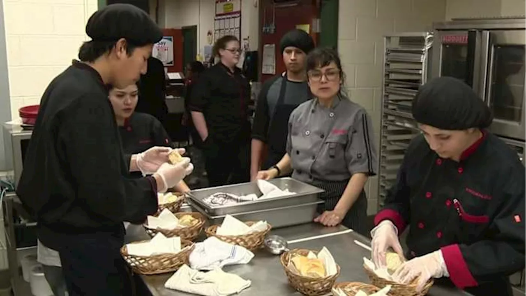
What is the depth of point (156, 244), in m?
1.79
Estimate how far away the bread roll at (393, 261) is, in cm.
171.1
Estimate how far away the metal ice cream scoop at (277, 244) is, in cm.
193.0
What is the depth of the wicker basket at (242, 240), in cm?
190.0
